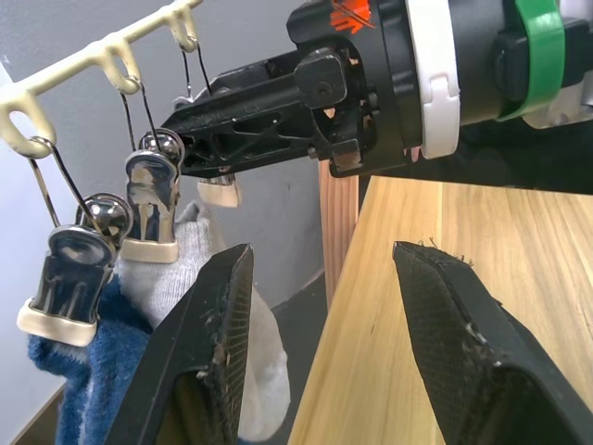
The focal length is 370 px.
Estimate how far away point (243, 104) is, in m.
0.122
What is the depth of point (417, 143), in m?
0.121
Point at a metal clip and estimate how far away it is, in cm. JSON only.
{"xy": [153, 166], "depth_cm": 11.6}
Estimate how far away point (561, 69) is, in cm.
9.8
